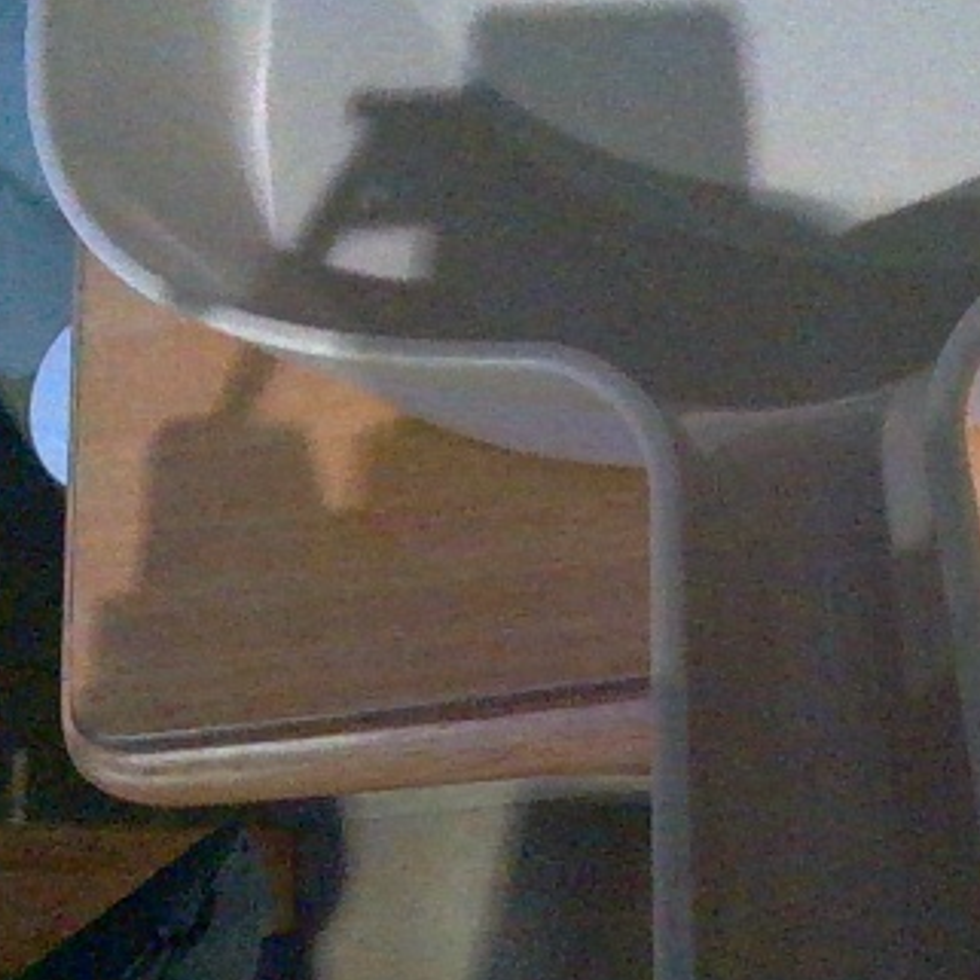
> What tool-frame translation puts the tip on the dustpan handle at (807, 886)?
Right by 0.6 cm; down by 0.2 cm; forward by 0.2 cm.
